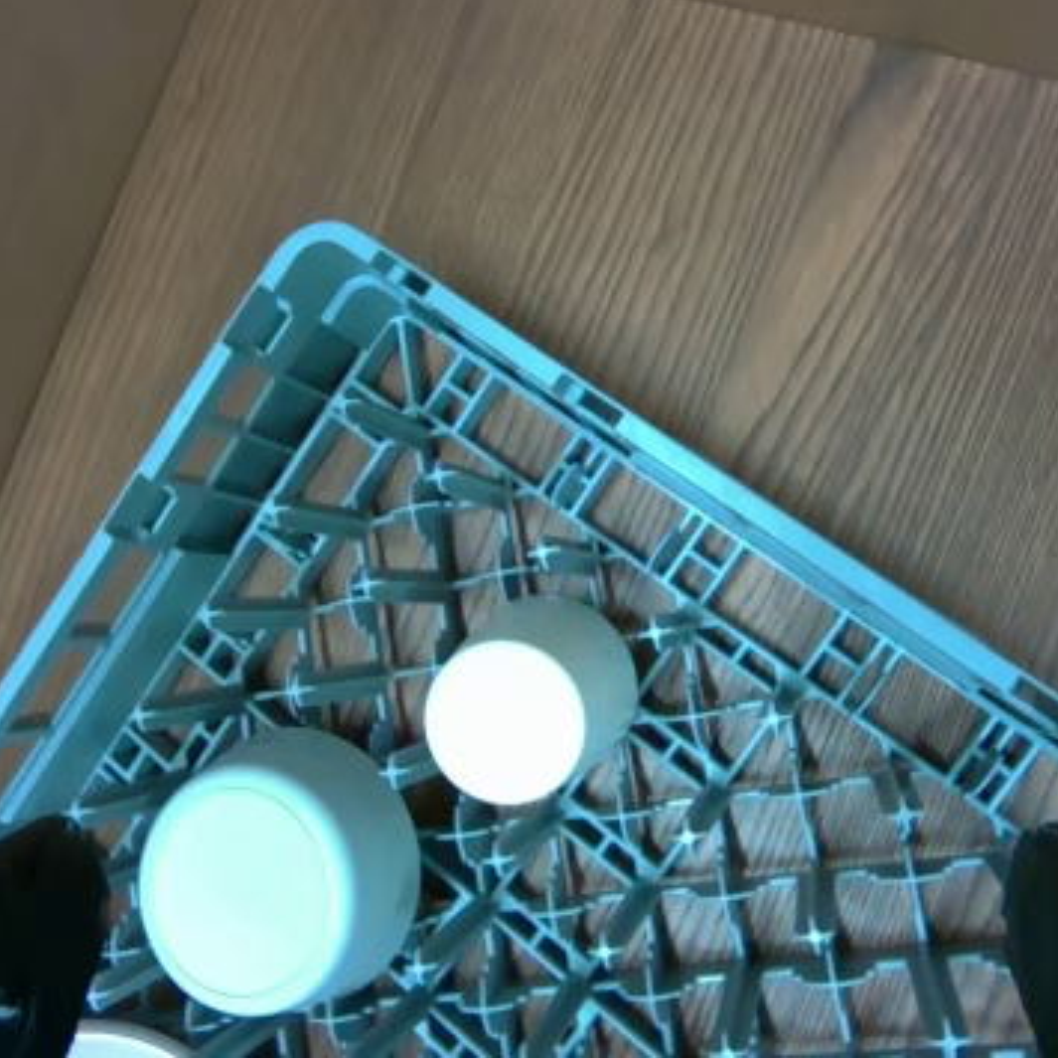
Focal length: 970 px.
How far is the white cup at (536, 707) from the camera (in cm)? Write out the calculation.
Physical size: about 6.2 cm
Opposite edges: (467, 638), (593, 764)
Size in pixels = sqrt((593 - 467)^2 + (764 - 638)^2) = 178 px
Depth = focal length * physical size / size in pixels = 970 * 6.2 / 178 = 33.8 cm
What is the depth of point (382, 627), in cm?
47.6
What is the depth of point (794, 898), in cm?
41.7
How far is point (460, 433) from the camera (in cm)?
46.7
